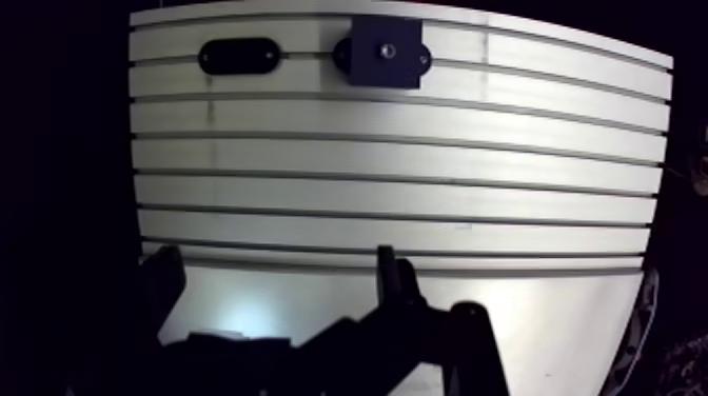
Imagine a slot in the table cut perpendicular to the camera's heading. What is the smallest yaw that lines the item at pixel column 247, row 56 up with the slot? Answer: 4°
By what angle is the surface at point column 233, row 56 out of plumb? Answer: 81°
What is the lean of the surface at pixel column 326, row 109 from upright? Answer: 90°
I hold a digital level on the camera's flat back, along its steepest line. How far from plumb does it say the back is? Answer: 76°
